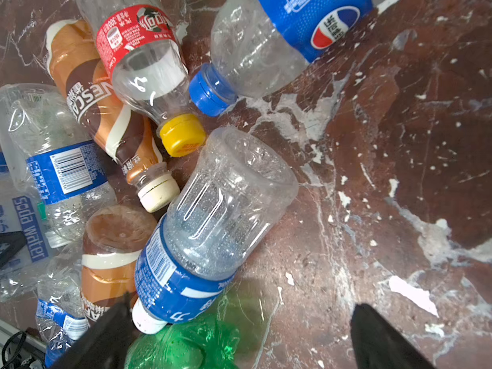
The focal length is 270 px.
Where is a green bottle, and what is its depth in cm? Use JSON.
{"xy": [179, 363], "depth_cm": 17.3}
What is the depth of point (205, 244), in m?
0.154
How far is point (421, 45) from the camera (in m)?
0.147
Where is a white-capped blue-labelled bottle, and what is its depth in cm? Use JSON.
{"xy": [237, 195], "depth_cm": 14.1}
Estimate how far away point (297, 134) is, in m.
0.185
